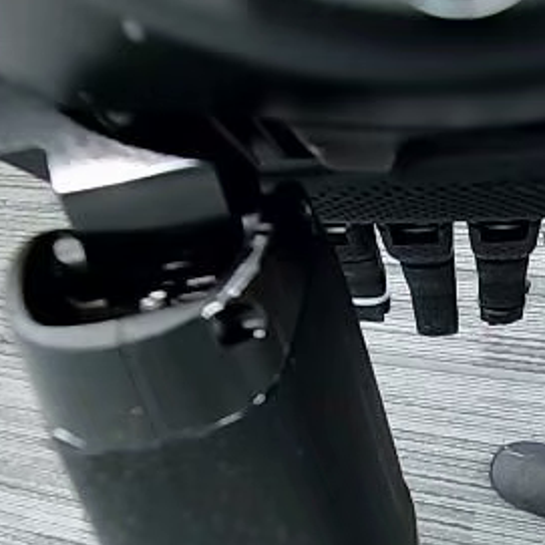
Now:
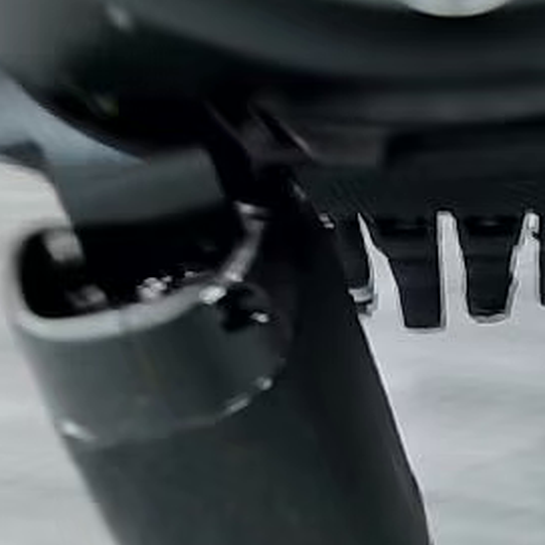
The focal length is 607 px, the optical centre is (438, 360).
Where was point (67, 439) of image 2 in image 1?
on the gripper
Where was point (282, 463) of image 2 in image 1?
on the gripper
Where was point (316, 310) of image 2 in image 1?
on the gripper
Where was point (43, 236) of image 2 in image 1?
on the gripper
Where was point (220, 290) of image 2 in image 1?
moved
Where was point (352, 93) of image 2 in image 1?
on the gripper
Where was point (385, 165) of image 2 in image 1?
on the gripper
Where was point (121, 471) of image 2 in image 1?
on the gripper
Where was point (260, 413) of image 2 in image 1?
on the gripper
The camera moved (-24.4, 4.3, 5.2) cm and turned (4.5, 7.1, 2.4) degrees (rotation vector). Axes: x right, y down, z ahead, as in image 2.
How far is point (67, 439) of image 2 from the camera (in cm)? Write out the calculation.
Same point in image 1: it moves with the camera, so can't triangulate
Depth by eye ≈ 6.3 cm
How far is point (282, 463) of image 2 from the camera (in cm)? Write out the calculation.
Same point in image 1: it moves with the camera, so can't triangulate
Depth by eye ≈ 6.6 cm
